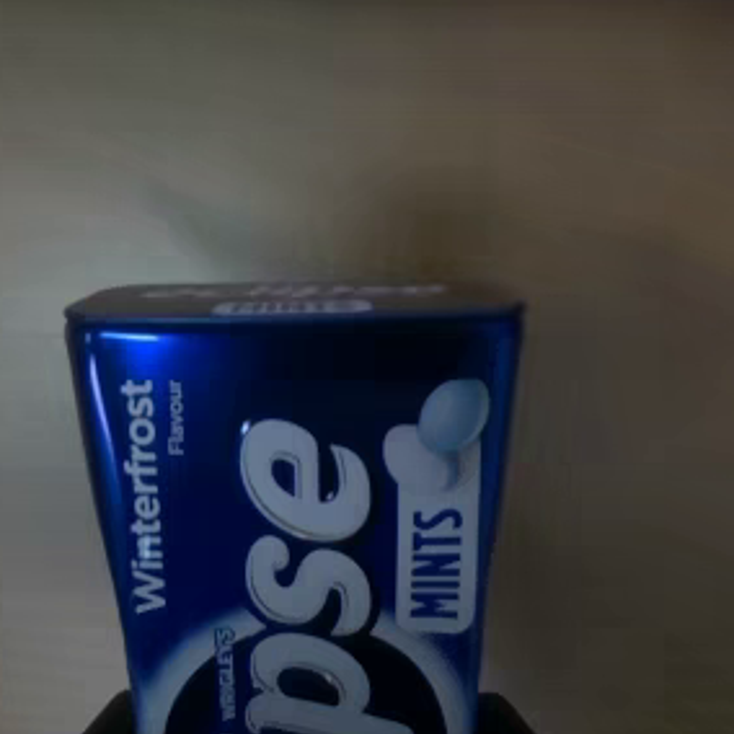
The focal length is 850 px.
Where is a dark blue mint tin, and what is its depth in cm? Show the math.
Pixel: (295, 407)
Opposite edges: (117, 590), (484, 590)
Size in the image = 484 - 117 = 367 px
Real size ~ 3.2 cm
Distance from the camera = focal length * real size / size in the image = 850 * 3.2 / 367 = 7.4 cm
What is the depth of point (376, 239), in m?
0.186
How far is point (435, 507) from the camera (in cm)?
6.9
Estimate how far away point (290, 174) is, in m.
0.185
